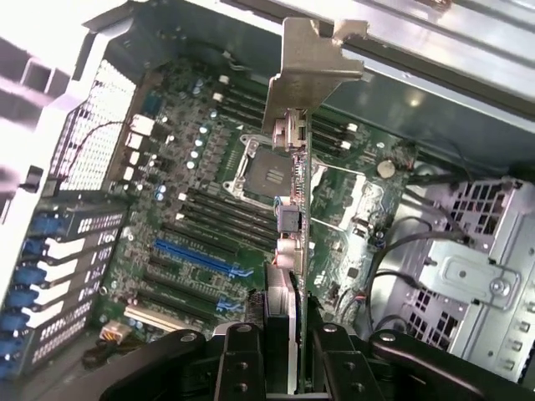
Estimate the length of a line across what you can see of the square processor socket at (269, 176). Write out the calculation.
Real span ≈ 4.8 cm
Opposite edges: (264, 196), (275, 154)
Span in pixels = sqrt((275 - 264)^2 + (196 - 154)^2) = 43 px
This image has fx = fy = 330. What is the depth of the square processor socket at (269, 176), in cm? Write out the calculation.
Depth = focal length * real span / span in pixels = 330 * 4.8 / 43 = 36.8 cm
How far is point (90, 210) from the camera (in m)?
0.291
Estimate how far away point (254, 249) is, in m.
0.371
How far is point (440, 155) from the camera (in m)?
0.374
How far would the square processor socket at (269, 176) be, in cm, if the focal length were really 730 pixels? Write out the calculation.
Depth = focal length * real span / span in pixels = 730 * 4.8 / 43 = 81.5 cm
